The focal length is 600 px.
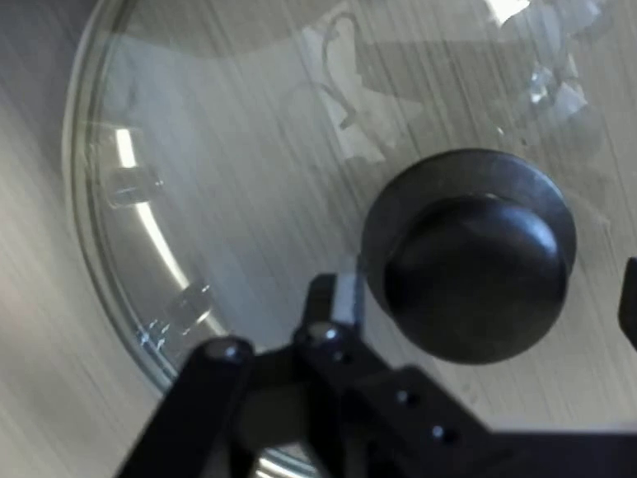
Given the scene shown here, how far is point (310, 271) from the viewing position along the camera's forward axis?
0.214 m

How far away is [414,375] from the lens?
0.327 ft

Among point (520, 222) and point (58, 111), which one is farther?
point (58, 111)

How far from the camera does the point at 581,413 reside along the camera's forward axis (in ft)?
0.729

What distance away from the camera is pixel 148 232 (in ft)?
0.707

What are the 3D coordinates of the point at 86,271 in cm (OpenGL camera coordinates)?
(-7.8, -1.1, -21.6)

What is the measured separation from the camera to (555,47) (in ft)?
0.576

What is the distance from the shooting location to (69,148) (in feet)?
0.665

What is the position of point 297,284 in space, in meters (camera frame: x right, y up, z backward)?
(-0.007, -0.016, -0.216)

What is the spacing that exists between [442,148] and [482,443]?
0.124 metres

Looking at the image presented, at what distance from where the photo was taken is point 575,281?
0.665ft

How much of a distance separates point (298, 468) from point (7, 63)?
0.554 ft

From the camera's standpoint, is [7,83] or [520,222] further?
[7,83]

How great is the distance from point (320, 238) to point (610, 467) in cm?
13.4

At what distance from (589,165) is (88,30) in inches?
6.35

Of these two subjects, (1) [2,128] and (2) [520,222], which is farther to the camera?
(1) [2,128]

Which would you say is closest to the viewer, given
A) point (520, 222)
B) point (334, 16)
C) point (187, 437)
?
point (187, 437)

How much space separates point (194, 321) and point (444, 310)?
0.103 meters

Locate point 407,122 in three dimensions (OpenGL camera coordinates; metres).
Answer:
(0.028, 0.037, -0.190)

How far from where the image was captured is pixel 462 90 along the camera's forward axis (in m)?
0.184

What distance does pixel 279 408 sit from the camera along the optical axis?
11.4cm

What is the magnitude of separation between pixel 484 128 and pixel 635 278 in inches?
2.60

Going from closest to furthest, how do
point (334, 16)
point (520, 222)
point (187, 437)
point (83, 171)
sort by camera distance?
point (187, 437) → point (520, 222) → point (334, 16) → point (83, 171)
